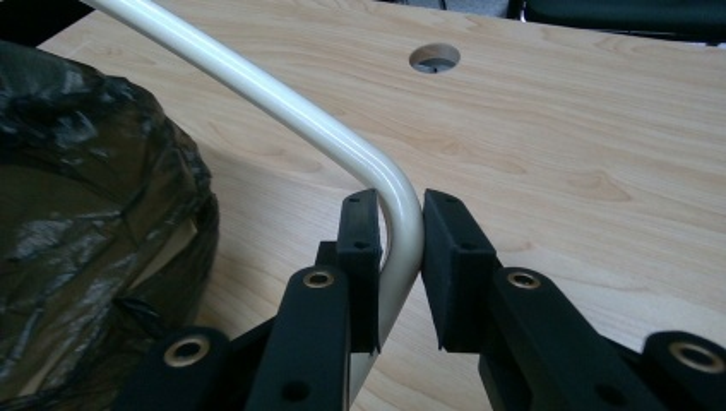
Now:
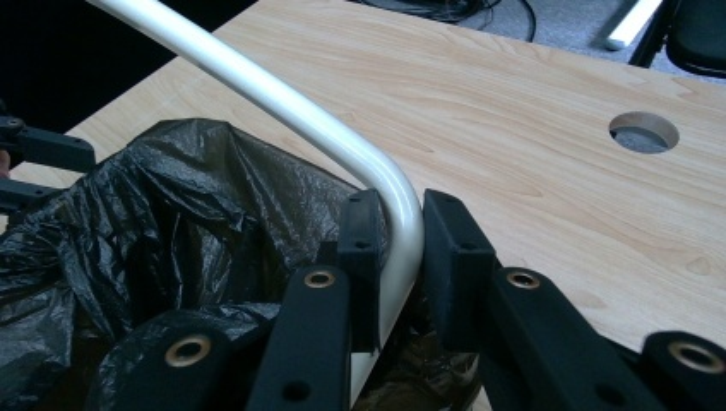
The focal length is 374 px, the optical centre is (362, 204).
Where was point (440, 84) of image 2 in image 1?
[282, 39]
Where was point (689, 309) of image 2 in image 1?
[436, 179]
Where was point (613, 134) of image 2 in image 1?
[418, 63]
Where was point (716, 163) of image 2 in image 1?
[481, 74]
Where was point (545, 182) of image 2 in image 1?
[349, 103]
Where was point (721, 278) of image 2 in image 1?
[464, 155]
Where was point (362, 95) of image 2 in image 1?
hidden
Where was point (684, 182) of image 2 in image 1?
[455, 91]
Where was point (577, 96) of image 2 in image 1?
[390, 37]
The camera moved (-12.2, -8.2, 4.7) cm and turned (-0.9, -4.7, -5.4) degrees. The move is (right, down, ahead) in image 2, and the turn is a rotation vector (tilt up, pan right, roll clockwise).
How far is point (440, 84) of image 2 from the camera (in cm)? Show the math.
Match in image 1: (282, 39)
Lens distortion: small
Corrected for the turn = (282, 39) rotated by (0.9, 4.7, 5.4) degrees = (329, 29)
Shift in x = 329 - 440 = -111 px
Pixels from centre = 329 - 362 = -33 px
Depth = (focal length * move right - pixels from centre * move ahead) / shift = (374 * (-12.2) - (-33) * 4.7) / (-111) = (-4562.8 - (-155.1)) / (-111) = -4407.7 / (-111) = 39.7 cm
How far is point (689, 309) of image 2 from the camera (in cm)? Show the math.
Match in image 1: (436, 179)
Lens distortion: small
Corrected for the turn = (436, 179) rotated by (0.9, 4.7, 5.4) degrees = (471, 181)
Shift in x = 471 - 689 = -218 px
Pixels from centre = 471 - 362 = 109 px
Depth = (focal length * move right - pixels from centre * move ahead) / shift = (374 * (-12.2) - 109 * 4.7) / (-218) = (-4562.8 - 512.3) / (-218) = -5075.1 / (-218) = 23.3 cm
